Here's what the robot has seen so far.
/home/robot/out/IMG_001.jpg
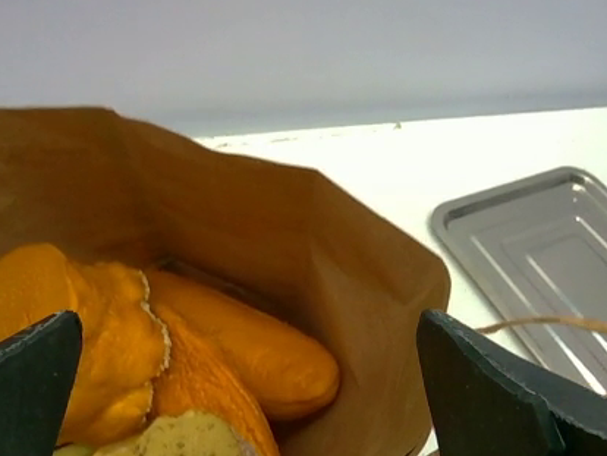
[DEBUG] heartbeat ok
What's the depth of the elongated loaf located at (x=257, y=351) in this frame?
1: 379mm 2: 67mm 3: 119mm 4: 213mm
1: 379mm
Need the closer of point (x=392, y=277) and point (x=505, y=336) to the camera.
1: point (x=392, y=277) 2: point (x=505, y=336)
1: point (x=392, y=277)
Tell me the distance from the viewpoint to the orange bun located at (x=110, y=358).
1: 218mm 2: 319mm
2: 319mm
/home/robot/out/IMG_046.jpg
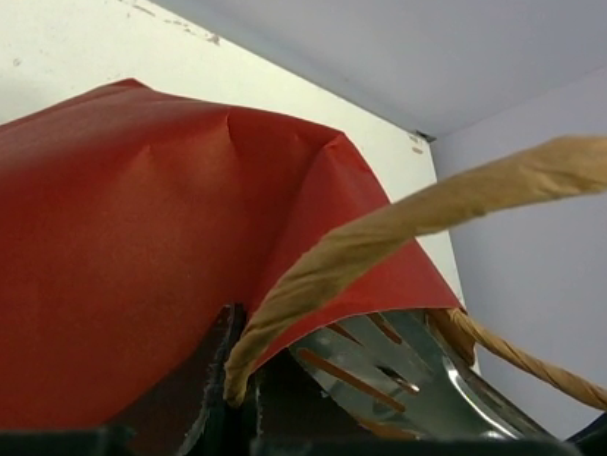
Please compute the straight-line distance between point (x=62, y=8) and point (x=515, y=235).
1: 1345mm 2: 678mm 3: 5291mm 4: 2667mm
2: 678mm
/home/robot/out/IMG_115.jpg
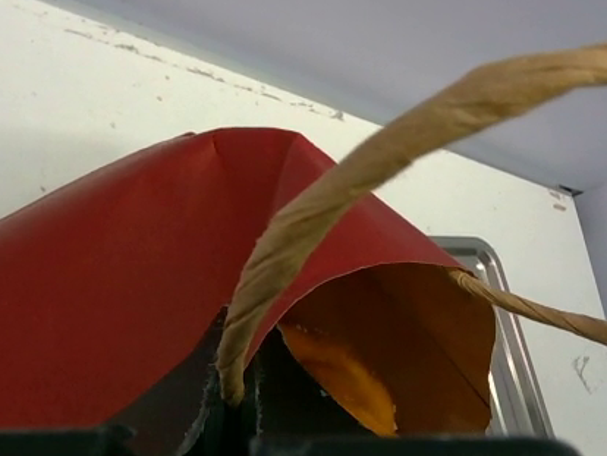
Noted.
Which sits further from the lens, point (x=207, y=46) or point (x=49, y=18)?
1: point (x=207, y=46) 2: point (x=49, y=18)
1: point (x=207, y=46)
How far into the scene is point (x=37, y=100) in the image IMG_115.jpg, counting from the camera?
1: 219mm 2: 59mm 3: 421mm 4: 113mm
3: 421mm
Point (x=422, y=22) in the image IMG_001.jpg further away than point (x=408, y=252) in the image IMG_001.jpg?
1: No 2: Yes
2: Yes
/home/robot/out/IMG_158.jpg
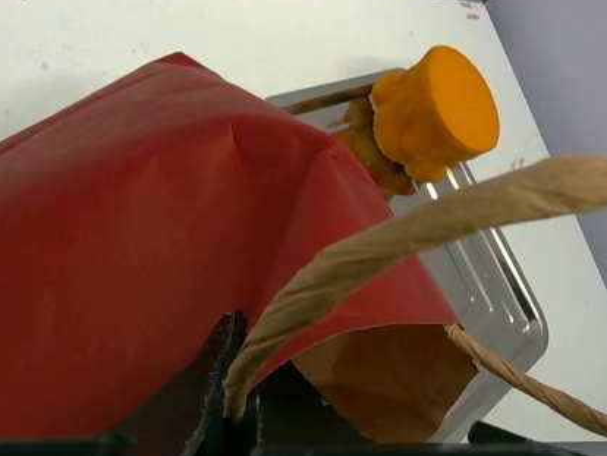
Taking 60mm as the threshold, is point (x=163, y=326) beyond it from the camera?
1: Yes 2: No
1: Yes
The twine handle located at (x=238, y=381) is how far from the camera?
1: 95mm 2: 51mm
1: 95mm
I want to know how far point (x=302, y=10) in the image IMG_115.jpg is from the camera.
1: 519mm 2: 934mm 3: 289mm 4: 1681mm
1: 519mm
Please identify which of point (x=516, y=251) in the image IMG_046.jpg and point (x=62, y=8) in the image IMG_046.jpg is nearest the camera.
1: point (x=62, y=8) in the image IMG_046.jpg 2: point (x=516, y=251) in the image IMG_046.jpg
1: point (x=62, y=8) in the image IMG_046.jpg
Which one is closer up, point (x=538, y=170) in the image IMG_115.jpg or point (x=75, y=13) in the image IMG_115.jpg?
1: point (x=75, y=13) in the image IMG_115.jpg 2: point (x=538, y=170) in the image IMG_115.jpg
1: point (x=75, y=13) in the image IMG_115.jpg
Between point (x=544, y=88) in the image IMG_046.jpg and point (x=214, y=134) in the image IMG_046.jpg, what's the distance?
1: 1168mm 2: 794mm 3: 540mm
2: 794mm
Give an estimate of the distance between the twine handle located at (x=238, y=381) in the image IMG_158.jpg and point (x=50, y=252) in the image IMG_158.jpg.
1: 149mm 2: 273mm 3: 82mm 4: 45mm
3: 82mm
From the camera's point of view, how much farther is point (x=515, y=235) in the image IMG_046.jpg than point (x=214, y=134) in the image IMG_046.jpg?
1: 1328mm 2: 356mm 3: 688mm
3: 688mm
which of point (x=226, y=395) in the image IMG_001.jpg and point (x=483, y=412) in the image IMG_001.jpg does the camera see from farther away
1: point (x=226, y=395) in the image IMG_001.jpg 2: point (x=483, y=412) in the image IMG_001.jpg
1: point (x=226, y=395) in the image IMG_001.jpg
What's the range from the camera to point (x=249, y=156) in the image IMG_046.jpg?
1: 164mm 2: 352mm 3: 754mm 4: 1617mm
1: 164mm
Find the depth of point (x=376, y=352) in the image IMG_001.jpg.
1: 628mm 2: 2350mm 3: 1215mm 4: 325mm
4: 325mm
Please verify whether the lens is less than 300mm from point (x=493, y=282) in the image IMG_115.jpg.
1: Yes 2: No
2: No
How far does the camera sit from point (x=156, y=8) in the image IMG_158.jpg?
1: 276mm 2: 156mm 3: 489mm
3: 489mm
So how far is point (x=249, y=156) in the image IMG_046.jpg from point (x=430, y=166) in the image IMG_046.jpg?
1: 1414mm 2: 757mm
2: 757mm
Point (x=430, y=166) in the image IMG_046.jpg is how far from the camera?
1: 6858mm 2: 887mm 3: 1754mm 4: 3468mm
2: 887mm
